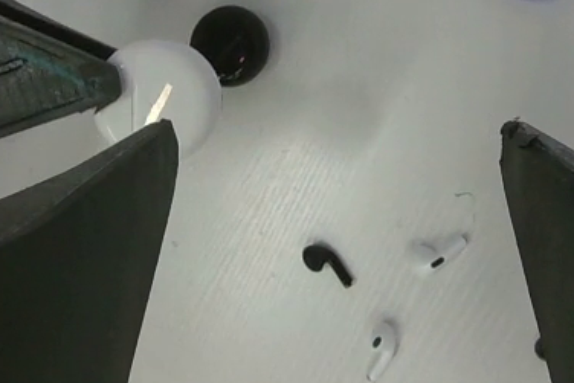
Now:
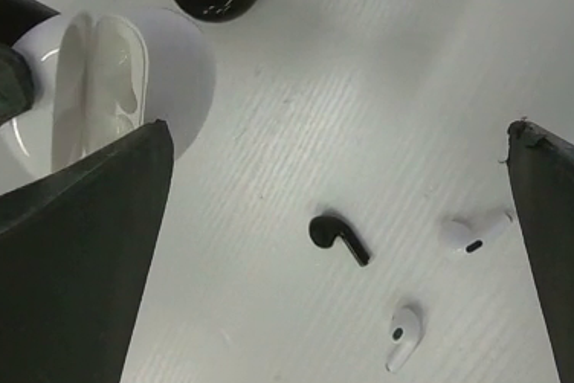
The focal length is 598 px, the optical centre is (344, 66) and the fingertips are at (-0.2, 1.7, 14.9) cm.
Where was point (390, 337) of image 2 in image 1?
[370, 348]
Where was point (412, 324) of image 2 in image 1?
[388, 335]
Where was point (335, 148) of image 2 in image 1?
[323, 189]
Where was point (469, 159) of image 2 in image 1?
[431, 194]
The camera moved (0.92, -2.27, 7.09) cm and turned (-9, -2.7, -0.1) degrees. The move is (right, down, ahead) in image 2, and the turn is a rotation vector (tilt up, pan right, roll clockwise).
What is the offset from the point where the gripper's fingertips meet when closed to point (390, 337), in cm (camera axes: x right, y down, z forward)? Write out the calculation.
Same point in image 1: (370, 348)
Lens distortion: small
Corrected for the turn = (370, 348) rotated by (9, 2.7, 0.1) degrees = (396, 241)
Shift in y = 241 - 337 = -96 px
Pixels from centre = 241 - 66 = 175 px
Depth = (focal length * move down - pixels from centre * move ahead) / shift = (598 * (-2.27) - 175 * 7.09) / (-96) = (-1357.46 - 1240.75) / (-96) = -2598.21 / (-96) = 27.1 cm
Right of the camera = (x - centre x) * depth / focal length = (390 - 344) * 27.1 / 598 = 2.1 cm
Down from the camera = (y - centre y) * depth / focal length = (337 - 66) * 27.1 / 598 = 12.3 cm
From the fingertips = (right, down, depth) - fingertips = (2.1, 12.3, 27.1) - (-0.2, 1.7, 14.9) = (2.3, 10.6, 12.2) cm
Between the fingers? no
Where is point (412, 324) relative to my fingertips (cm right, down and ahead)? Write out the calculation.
Same point in image 1: (388, 335)
Lens distortion: small
Corrected for the turn = (388, 335) rotated by (9, 2.7, 0.1) degrees = (413, 230)
Shift in y = 230 - 324 = -94 px
Pixels from centre = 230 - 66 = 164 px
Depth = (focal length * move down - pixels from centre * move ahead) / shift = (598 * (-2.27) - 164 * 7.09) / (-94) = (-1357.46 - 1162.76) / (-94) = -2520.22 / (-94) = 26.8 cm
Right of the camera = (x - centre x) * depth / focal length = (412 - 344) * 26.8 / 598 = 3.0 cm
Down from the camera = (y - centre y) * depth / focal length = (324 - 66) * 26.8 / 598 = 11.6 cm
From the fingertips = (right, down, depth) - fingertips = (3.0, 11.6, 26.8) - (-0.2, 1.7, 14.9) = (3.2, 9.9, 11.9) cm
Between the fingers? no
